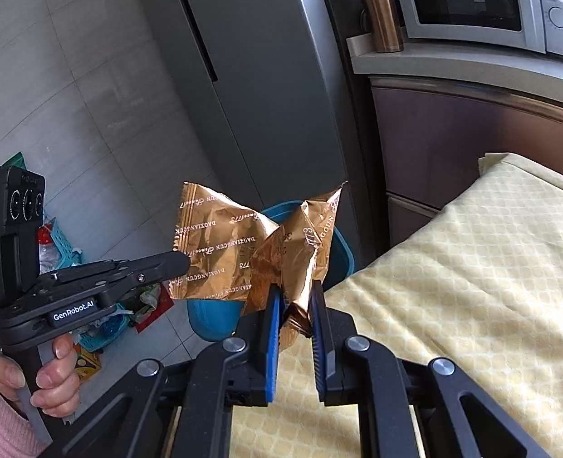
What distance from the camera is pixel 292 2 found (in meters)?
0.426

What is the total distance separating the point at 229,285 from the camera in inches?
8.34

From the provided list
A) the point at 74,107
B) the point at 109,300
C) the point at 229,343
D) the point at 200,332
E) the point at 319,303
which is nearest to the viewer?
the point at 229,343

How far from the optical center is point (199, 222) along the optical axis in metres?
0.203

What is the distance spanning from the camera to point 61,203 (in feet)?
3.360

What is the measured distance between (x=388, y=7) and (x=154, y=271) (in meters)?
0.629

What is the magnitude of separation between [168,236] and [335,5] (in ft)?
4.443

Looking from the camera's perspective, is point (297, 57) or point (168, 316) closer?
point (297, 57)

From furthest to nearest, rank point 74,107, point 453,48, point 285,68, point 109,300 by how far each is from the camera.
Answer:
point 74,107, point 285,68, point 453,48, point 109,300

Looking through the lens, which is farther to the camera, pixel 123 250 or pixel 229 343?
pixel 123 250

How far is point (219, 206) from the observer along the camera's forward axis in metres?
0.208

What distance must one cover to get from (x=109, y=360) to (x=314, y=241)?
1.546 meters

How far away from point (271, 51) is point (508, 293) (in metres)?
0.660

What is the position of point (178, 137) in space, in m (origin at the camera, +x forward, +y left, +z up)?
(1.287, 0.525, 0.455)

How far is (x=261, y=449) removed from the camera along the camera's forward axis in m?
0.134

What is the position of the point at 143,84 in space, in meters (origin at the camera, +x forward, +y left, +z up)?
(1.070, 0.657, 0.672)

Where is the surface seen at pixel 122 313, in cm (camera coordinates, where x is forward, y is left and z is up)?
(116.9, 78.7, -41.8)

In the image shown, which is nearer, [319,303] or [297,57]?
[319,303]

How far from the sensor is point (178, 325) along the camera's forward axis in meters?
1.228

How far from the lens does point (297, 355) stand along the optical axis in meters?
0.178

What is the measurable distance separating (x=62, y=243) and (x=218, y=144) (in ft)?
2.766

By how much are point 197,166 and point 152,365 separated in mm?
1449

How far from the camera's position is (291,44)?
0.512 meters
